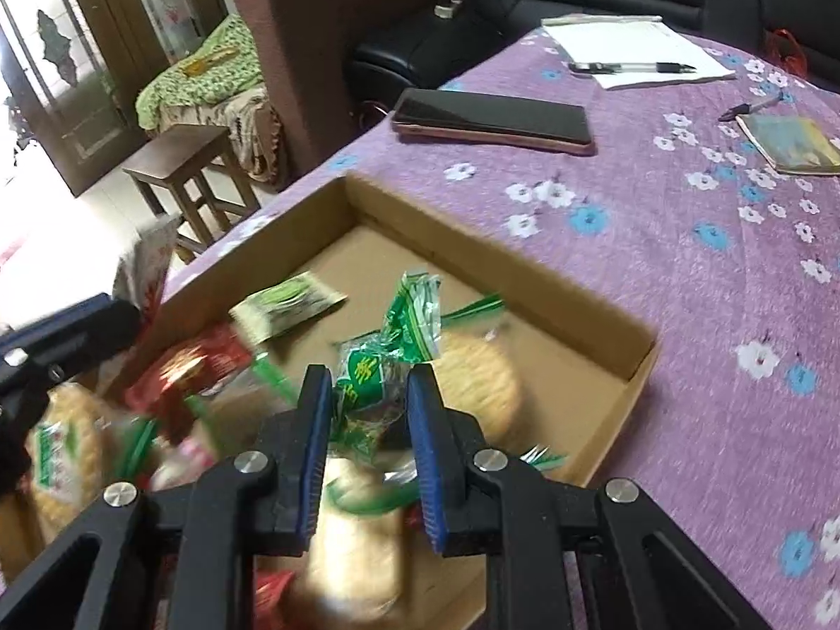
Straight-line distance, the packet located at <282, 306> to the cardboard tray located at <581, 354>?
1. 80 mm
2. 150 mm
2.

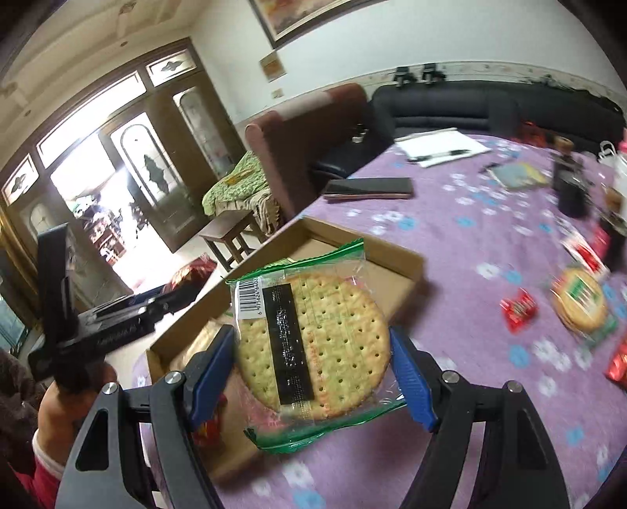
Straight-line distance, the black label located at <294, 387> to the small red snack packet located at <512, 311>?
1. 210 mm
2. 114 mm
1.

